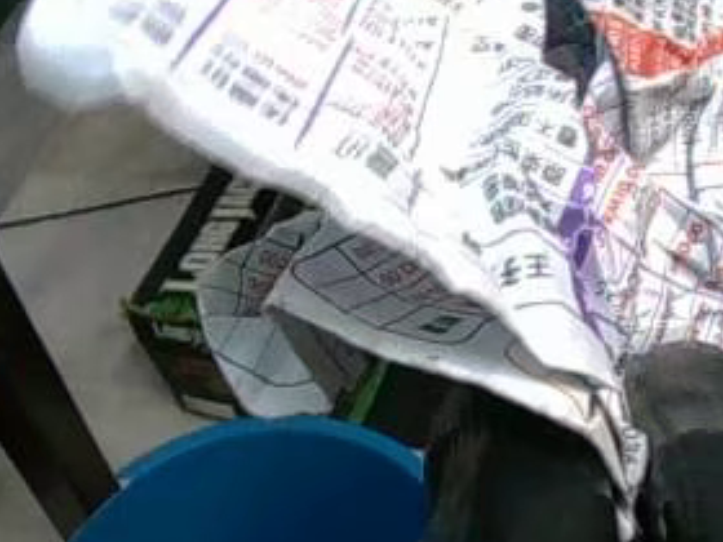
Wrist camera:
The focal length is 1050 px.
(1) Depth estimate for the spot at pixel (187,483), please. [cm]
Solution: roughly 72.1 cm
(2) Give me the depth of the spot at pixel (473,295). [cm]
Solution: roughly 7.9 cm
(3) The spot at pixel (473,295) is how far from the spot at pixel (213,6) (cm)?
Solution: roughly 2.8 cm
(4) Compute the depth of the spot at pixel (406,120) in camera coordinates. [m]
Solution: roughly 0.089 m
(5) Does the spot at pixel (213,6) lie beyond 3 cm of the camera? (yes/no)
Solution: yes
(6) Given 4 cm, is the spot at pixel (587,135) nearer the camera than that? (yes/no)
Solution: no
